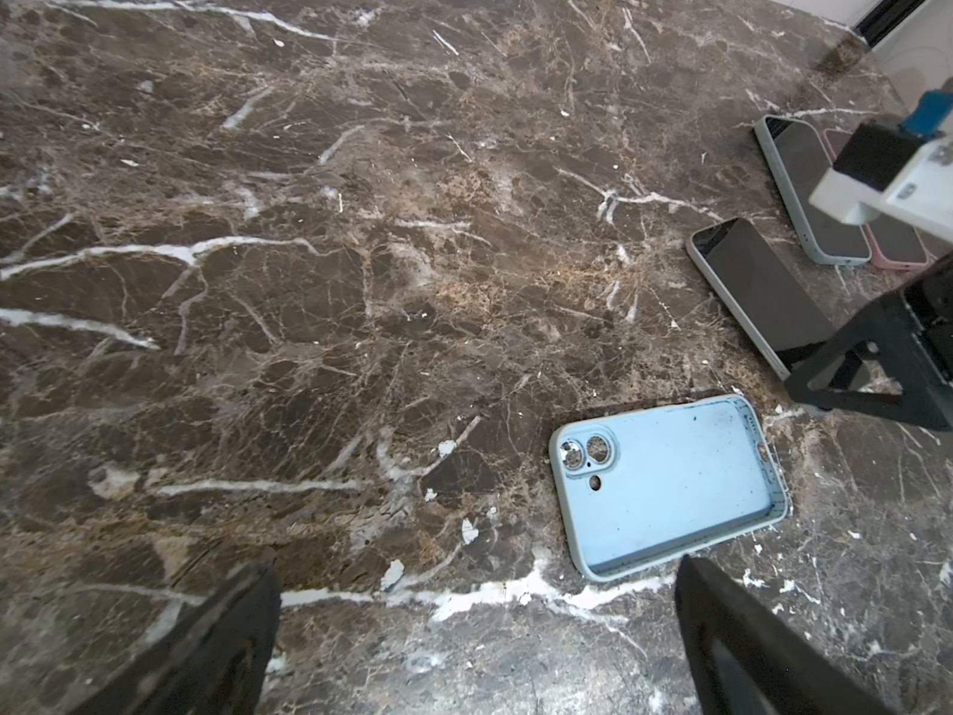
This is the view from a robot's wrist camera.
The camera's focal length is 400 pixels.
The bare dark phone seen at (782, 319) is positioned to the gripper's right.
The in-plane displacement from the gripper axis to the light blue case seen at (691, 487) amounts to 5 inches right and 3 inches down.
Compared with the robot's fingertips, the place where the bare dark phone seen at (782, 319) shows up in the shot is higher.
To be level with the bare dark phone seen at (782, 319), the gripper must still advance 9 inches.
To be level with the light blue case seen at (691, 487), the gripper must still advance 5 inches.
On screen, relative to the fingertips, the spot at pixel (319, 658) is lower.
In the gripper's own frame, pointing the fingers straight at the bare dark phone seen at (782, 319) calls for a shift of 9 inches right and 1 inch down.
